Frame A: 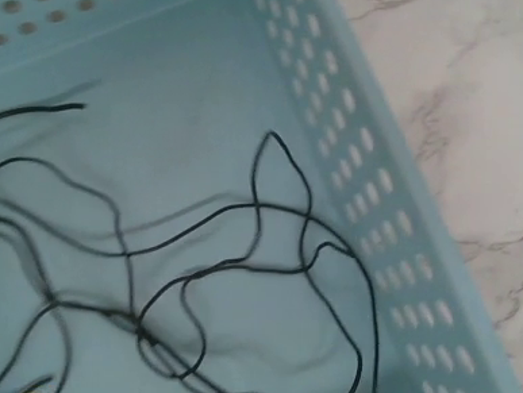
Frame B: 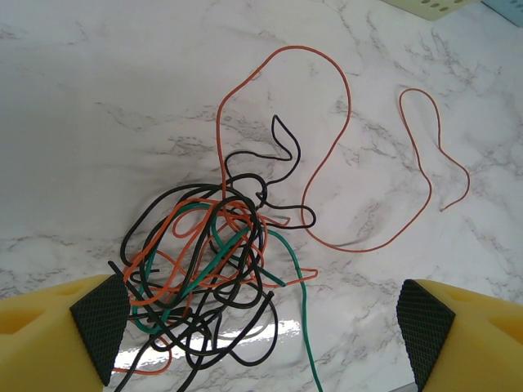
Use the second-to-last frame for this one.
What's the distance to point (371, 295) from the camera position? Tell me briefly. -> Roughly 229 mm.
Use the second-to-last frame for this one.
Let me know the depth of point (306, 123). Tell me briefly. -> Roughly 236 mm.
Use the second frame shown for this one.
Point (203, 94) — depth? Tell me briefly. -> Maybe 227 mm.
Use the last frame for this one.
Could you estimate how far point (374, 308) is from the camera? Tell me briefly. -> About 288 mm from the camera.
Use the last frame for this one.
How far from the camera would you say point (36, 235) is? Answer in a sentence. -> I'd estimate 176 mm.
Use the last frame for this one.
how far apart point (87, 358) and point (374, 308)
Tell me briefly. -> 264 mm
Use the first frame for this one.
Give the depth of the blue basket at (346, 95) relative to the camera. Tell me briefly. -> 182 mm, roughly.
